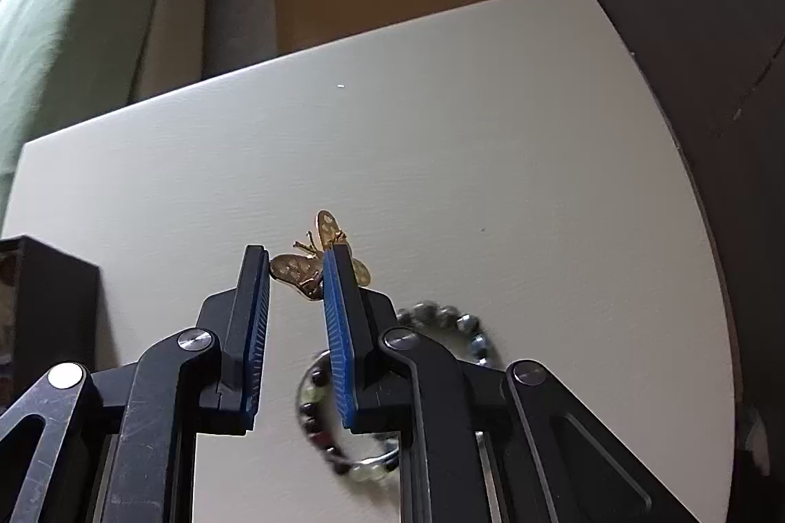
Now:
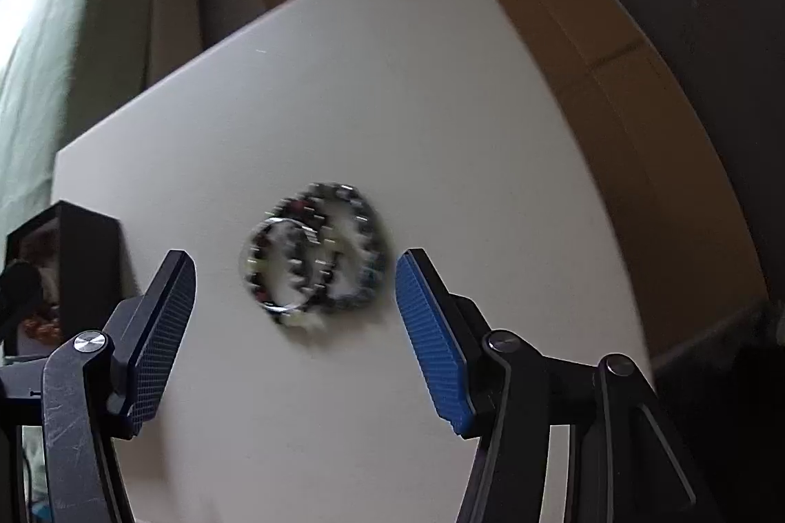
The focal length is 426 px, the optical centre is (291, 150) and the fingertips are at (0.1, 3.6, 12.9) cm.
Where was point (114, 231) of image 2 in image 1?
[92, 280]
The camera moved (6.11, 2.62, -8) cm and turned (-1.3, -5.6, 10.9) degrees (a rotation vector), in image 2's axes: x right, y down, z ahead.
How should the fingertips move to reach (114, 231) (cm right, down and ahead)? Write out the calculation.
Match in image 1: (92, 280)
Lens distortion: too large to triangulate
Estimated depth ≈ 31.2 cm
Right of the camera ≈ -14.0 cm
Down from the camera ≈ 6.5 cm
Offset = (right, down, depth) - fingertips = (-14.0, 6.5, 31.2) - (0.1, 3.6, 12.9) = (-14.1, 2.9, 18.3) cm
Between the fingers? no
